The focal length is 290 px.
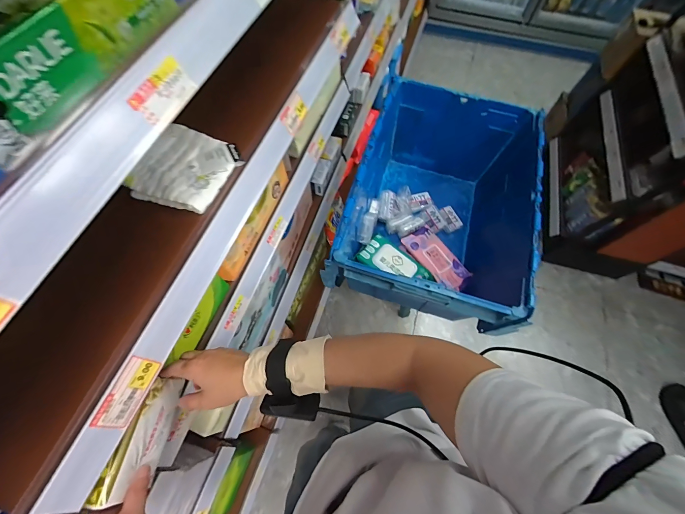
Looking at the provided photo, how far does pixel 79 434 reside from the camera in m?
0.28

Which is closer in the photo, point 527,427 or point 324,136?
point 527,427

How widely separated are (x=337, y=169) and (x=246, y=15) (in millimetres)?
692

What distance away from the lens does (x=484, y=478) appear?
7.97 inches

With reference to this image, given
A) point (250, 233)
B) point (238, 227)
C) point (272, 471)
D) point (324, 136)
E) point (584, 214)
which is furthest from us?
point (584, 214)

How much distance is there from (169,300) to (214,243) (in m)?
0.09

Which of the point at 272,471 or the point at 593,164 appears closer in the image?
the point at 272,471

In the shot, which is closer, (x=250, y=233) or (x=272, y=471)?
(x=250, y=233)

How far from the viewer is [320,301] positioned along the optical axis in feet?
3.90

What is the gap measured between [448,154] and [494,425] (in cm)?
97.8

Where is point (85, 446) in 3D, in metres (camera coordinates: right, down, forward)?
(-0.254, 0.187, 0.289)

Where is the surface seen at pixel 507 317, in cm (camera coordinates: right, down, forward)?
(33.2, 12.1, 58.7)

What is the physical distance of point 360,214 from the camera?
78.2 centimetres

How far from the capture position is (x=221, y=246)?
391 millimetres

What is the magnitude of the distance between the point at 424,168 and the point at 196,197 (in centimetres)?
88.4

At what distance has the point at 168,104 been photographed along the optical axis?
25.7 centimetres

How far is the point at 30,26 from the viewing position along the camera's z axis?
182mm

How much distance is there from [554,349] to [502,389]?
1.33 m

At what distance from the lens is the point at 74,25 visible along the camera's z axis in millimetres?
202

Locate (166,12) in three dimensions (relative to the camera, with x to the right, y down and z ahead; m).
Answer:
(-0.156, -0.217, 0.259)

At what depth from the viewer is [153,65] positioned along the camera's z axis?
24.7 centimetres

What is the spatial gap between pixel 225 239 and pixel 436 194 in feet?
2.92

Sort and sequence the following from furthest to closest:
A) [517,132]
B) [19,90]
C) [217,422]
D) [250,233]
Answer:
[517,132]
[217,422]
[250,233]
[19,90]
